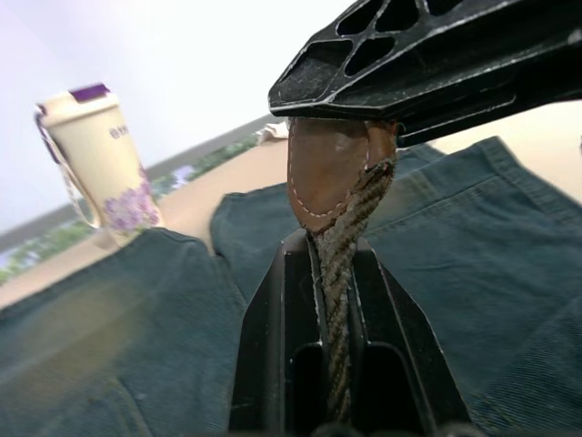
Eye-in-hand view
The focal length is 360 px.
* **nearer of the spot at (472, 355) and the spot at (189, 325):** spot at (472, 355)
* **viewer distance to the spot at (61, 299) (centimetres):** 34.2
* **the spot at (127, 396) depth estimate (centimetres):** 21.2
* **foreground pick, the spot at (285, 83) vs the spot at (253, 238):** spot at (285, 83)
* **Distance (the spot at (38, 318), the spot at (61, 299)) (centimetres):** 2.4
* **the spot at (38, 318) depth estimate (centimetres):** 32.4
